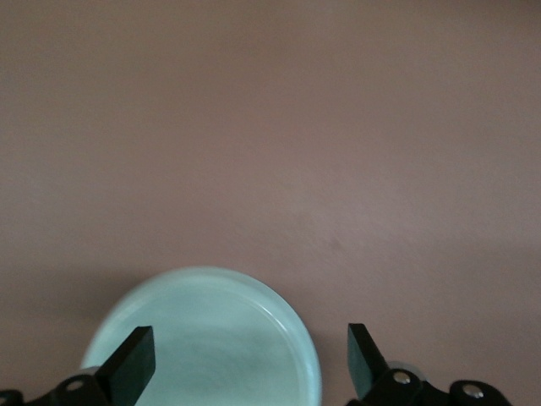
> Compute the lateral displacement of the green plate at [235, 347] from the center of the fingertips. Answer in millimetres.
Left: 19 mm
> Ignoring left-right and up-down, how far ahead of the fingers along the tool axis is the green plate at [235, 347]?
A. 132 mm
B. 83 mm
B.
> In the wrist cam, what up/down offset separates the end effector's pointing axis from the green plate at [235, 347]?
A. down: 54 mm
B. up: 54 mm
A.
